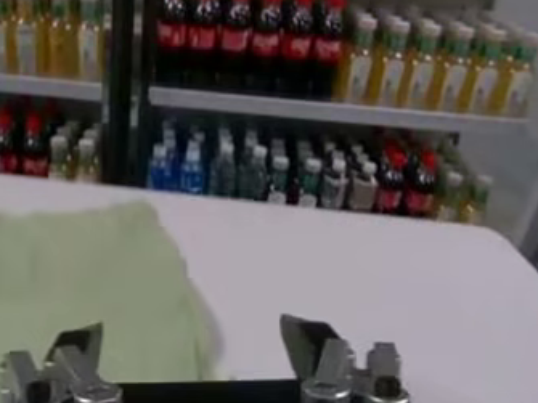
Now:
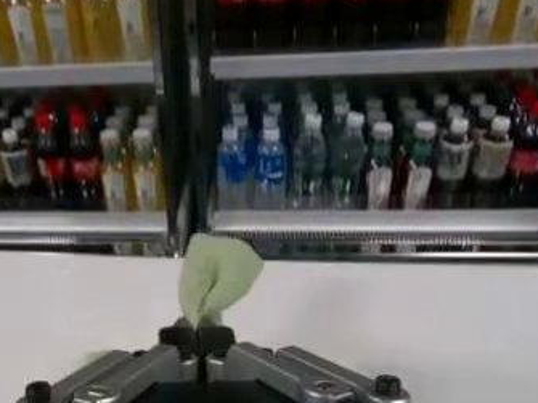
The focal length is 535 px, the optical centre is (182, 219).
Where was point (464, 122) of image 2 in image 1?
[342, 163]
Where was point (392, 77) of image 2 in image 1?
[291, 121]
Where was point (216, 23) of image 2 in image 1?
[156, 60]
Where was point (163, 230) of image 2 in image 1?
hidden
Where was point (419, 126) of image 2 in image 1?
[309, 161]
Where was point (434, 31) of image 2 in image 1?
[322, 89]
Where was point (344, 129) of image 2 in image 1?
[251, 158]
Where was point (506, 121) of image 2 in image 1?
[373, 165]
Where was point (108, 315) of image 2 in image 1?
[58, 208]
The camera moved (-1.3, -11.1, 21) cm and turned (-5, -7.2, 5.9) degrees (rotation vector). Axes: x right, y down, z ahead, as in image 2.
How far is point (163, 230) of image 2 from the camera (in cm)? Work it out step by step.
In image 1: hidden, so can't triangulate
Estimated depth ≈ 110.4 cm
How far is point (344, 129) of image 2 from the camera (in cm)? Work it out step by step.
In image 1: (251, 158)
Lens distortion: small
Without the rotation = (251, 158) rotated by (5, 7.2, -5.9) degrees = (313, 97)
Parallax in y = 97 − 129 = -32 px
Pixels from centre = 97 − 219 = -122 px
Depth = (focal length × move down − pixels from centre × move ahead) ÷ parallax = (535 × (-11.1) − (-122) × 21) ÷ (-32) = (-5938.5 − (-2562)) ÷ (-32) = -3376.5 ÷ (-32) = 105.5 cm
